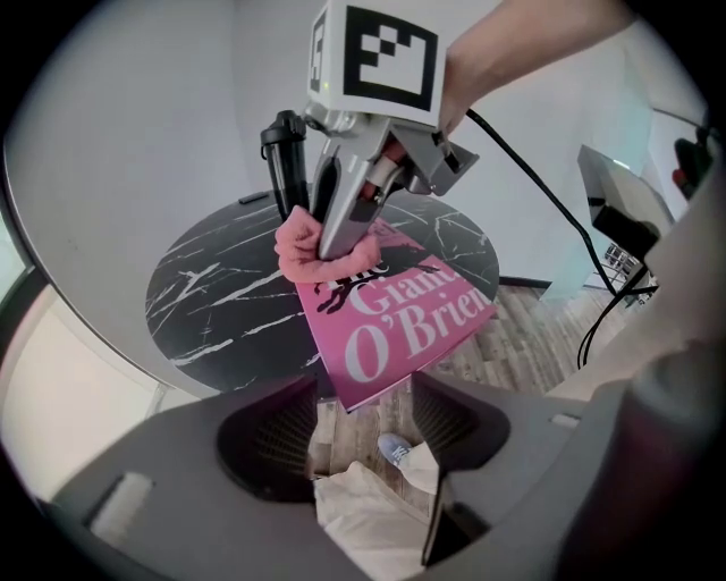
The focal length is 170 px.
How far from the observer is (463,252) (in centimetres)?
25.4

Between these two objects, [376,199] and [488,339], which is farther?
[488,339]

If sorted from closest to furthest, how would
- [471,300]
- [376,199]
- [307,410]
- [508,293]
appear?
[307,410]
[376,199]
[471,300]
[508,293]

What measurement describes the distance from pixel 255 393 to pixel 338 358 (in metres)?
0.060

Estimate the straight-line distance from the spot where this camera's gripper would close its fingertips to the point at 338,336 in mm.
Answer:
34

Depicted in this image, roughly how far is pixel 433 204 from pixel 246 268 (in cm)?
48.6

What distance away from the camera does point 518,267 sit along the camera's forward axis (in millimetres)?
1124

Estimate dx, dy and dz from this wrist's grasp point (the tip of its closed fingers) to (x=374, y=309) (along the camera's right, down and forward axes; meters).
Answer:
(0.002, -0.038, 0.028)

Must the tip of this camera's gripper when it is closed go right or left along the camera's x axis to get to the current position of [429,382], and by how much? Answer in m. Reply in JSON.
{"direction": "right", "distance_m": 0.025}

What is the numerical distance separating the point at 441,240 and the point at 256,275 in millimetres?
302

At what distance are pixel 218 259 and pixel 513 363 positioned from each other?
4.384 ft

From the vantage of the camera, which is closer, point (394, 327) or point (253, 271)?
point (394, 327)

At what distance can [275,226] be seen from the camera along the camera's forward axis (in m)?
0.328

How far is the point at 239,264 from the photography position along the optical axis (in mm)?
229

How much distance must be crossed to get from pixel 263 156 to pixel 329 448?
958mm

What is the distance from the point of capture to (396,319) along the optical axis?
13.1 cm

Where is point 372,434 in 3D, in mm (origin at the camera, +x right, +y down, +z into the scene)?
(43, 595, 588)

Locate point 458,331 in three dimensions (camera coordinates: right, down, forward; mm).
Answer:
(76, 32, 123)

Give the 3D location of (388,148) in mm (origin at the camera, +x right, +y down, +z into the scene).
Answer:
(17, -95, 94)

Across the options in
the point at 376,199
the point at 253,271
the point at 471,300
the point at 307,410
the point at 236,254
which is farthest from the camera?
the point at 236,254

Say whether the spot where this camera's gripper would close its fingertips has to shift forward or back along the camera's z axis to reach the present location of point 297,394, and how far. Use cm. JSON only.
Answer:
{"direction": "back", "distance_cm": 4.6}

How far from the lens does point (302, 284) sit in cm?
15.8

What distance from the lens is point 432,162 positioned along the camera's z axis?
0.094 metres

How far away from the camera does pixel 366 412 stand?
650mm

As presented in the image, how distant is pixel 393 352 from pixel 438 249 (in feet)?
0.686

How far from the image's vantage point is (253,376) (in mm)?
120
